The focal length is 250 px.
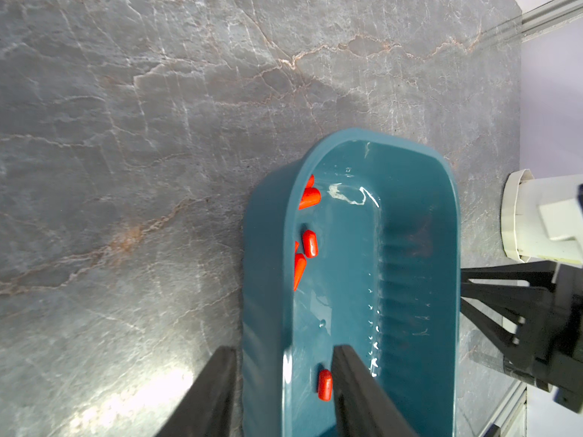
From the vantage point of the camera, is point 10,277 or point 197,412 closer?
point 197,412

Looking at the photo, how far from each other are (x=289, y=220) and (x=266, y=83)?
4.19 inches

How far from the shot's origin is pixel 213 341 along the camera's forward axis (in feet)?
0.486

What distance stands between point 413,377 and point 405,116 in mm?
225

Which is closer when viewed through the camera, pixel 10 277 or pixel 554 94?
pixel 10 277

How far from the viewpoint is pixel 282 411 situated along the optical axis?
0.347ft

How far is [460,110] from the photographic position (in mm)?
344

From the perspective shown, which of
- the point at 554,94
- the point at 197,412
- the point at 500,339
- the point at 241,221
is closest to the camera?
the point at 197,412

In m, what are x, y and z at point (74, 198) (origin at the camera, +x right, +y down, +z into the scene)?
(-0.097, -0.008, 0.108)

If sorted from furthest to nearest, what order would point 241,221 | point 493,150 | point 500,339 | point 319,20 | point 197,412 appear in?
point 493,150 → point 500,339 → point 319,20 → point 241,221 → point 197,412

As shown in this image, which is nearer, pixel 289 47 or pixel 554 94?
pixel 289 47

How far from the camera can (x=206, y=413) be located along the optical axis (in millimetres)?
69

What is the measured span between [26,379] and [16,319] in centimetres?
2.4

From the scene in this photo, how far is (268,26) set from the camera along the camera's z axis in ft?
0.539

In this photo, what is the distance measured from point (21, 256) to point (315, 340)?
0.568 ft

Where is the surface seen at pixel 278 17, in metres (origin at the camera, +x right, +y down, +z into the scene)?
(-0.009, -0.127, 0.169)

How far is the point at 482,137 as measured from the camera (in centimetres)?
39.5

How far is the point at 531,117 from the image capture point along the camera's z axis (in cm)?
53.8

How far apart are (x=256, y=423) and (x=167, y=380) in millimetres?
52

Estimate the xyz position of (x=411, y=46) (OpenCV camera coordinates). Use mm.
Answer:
(124, -168, 268)

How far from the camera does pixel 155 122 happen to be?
0.126 meters

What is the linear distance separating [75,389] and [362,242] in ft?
0.650

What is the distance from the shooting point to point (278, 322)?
10.6 centimetres
